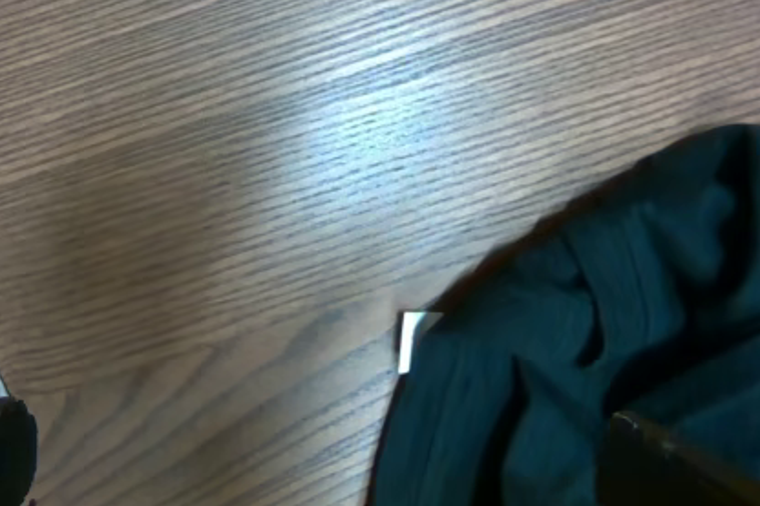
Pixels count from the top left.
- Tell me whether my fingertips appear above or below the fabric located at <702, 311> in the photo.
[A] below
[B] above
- [A] below
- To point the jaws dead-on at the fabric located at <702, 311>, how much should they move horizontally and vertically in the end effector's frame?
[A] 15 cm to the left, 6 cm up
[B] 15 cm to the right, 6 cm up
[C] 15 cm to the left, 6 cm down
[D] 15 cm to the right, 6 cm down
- [D] 15 cm to the right, 6 cm down
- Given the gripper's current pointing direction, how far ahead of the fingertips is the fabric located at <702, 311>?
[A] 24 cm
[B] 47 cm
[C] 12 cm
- [C] 12 cm
